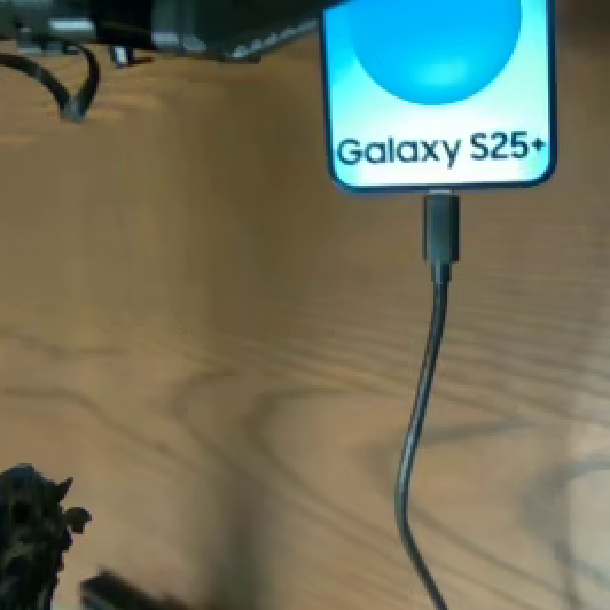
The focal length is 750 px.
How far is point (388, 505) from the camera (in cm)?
40.3
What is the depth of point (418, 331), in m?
0.380
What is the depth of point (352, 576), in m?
0.428
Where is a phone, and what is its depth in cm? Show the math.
Location: (441, 44)
Endpoints: (328, 9), (550, 3)
Apparent size = √((550 - 328)² + (9 - 3)²) = 222 px
Real size ≈ 6.8 cm
Depth = focal length · real size / apparent size = 750 · 6.8 / 222 = 23.0 cm
